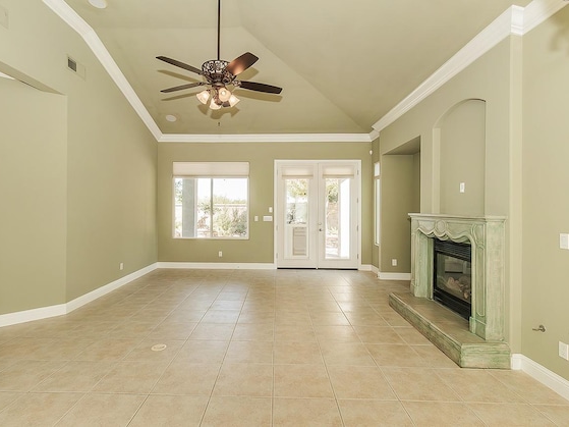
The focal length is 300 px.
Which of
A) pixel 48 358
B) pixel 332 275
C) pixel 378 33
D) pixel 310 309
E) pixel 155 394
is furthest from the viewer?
pixel 332 275

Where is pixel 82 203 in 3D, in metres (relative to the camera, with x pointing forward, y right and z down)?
(4.11, -2.86, -0.14)

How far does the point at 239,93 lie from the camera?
5.57 meters

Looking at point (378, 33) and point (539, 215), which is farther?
point (378, 33)

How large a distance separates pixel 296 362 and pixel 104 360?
1.76 m

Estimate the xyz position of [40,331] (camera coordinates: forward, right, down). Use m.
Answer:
(3.24, -2.75, 1.33)

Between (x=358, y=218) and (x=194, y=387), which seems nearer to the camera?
(x=194, y=387)

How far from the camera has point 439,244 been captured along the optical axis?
12.6 ft

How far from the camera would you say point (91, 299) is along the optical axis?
4.32 metres

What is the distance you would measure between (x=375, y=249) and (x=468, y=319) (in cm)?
342

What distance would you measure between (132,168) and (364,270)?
5.32 meters

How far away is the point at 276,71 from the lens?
505cm

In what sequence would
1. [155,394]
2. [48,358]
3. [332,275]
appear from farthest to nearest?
[332,275]
[48,358]
[155,394]

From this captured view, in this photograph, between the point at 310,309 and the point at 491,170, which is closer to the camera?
the point at 491,170

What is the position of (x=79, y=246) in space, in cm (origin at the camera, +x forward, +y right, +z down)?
(405, -287, 46)

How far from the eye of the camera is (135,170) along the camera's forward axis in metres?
5.74

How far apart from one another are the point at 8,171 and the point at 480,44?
17.5ft

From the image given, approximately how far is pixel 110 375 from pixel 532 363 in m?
3.51

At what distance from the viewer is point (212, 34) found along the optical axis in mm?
4347

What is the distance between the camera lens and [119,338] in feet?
10.2

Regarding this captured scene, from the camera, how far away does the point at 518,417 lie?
207cm

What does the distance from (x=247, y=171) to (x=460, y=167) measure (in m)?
4.40

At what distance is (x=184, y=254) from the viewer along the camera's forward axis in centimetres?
686
